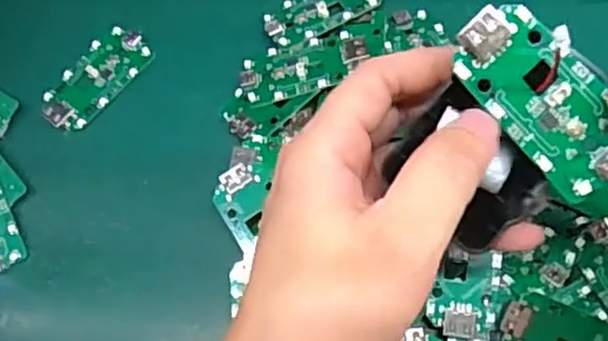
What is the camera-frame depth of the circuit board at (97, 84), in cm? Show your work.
Edge pixels: (140, 33), (50, 124)
Physical size parallel to the image plane ~ 6.7 cm
Apparent size = sqrt((140 - 50)**2 + (124 - 33)**2) = 128 px
Focal length ~ 660 px
Distance = focal length * physical size / apparent size = 660 * 6.7 / 128 = 34.5 cm
